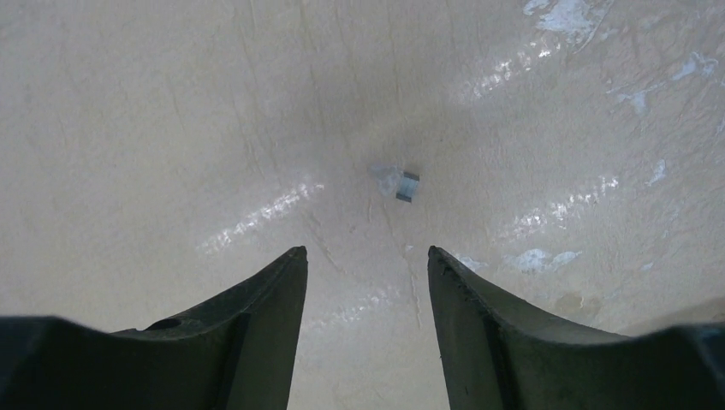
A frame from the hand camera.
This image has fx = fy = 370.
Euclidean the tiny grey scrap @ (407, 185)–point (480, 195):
0.04m
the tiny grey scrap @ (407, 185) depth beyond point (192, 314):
0.11m
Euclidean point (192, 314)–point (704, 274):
0.25m
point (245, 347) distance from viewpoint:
0.08m
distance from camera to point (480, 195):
0.19m
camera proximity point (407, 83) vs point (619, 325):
point (407, 83)
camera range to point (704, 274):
0.19m
